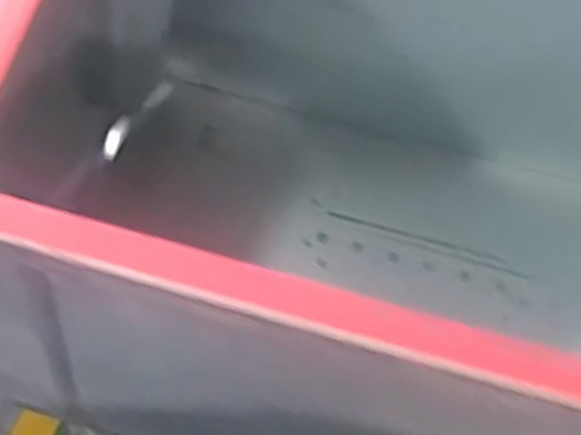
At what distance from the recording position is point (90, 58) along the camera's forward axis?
53.7 cm

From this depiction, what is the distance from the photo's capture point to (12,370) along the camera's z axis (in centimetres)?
50.8

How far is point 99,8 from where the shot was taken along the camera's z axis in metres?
0.522

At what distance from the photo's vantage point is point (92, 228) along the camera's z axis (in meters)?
0.345

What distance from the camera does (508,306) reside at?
0.690 m

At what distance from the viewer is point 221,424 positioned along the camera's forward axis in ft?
1.720

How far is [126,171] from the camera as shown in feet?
2.319

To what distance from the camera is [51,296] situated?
391mm

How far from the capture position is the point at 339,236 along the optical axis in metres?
0.693
